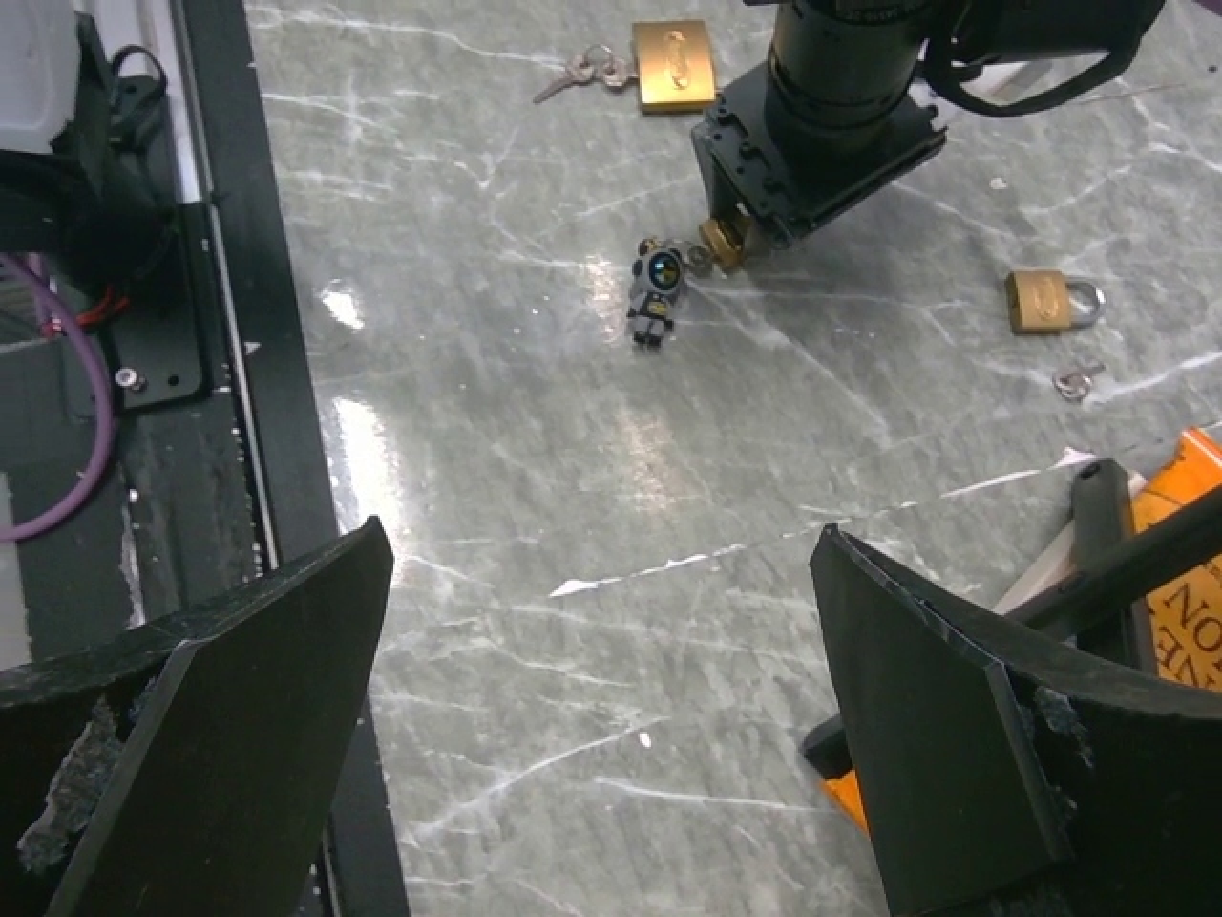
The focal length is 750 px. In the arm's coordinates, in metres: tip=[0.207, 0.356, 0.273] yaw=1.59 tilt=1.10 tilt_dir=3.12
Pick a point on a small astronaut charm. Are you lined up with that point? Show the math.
Small astronaut charm: pixel (659, 285)
Going straight down, the gripper lands at: (589, 597)
Gap right in the picture ~ 0.037 m
Gap up in the picture ~ 0.172 m
Picture right, in the arm's axes = (cos(yaw), sin(yaw)) = (cos(1.59), sin(1.59)) = (-0.019, 1.000)
Picture up, in the arm's axes = (-sin(yaw), cos(yaw)) = (-1.000, -0.019)
Move = gap right * picture right + gap up * picture up = 0.037 * (-0.019, 1.000) + 0.172 * (-1.000, -0.019) = (-0.173, 0.034) m
Goal = tip + move = (0.207, 0.356) + (-0.173, 0.034) = (0.034, 0.390) m
Distance to move = sqrt((-0.173)**2 + 0.034**2) = 0.176 m
Lined up (within 0.02 m)? 0.176 >= 0.02, so no
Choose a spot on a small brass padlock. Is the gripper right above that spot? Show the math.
Small brass padlock: pixel (1041, 306)
Going straight down, the gripper lands at: (589, 597)
Gap right in the picture ~ 0.264 m
Gap up in the picture ~ 0.168 m
Picture right, in the arm's axes = (cos(yaw), sin(yaw)) = (cos(1.59), sin(1.59)) = (-0.019, 1.000)
Picture up, in the arm's axes = (-sin(yaw), cos(yaw)) = (-1.000, -0.019)
Move = gap right * picture right + gap up * picture up = 0.264 * (-0.019, 1.000) + 0.168 * (-1.000, -0.019) = (-0.173, 0.261) m
Goal = tip + move = (0.207, 0.356) + (-0.173, 0.261) = (0.034, 0.617) m
Distance to move = sqrt((-0.173)**2 + 0.261**2) = 0.313 m
Lined up (within 0.02 m)? 0.313 >= 0.02, so no
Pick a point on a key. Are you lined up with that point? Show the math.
Key: pixel (579, 71)
Going straight down, the gripper lands at: (589, 597)
Gap right in the picture ~ -0.010 m
Gap up in the picture ~ 0.319 m
Picture right, in the arm's axes = (cos(yaw), sin(yaw)) = (cos(1.59), sin(1.59)) = (-0.019, 1.000)
Picture up, in the arm's axes = (-sin(yaw), cos(yaw)) = (-1.000, -0.019)
Move = gap right * picture right + gap up * picture up = -0.010 * (-0.019, 1.000) + 0.319 * (-1.000, -0.019) = (-0.319, -0.016) m
Goal = tip + move = (0.207, 0.356) + (-0.319, -0.016) = (-0.112, 0.340) m
Distance to move = sqrt((-0.319)**2 + (-0.016)**2) = 0.319 m
Lined up (within 0.02 m)? 0.319 >= 0.02, so no
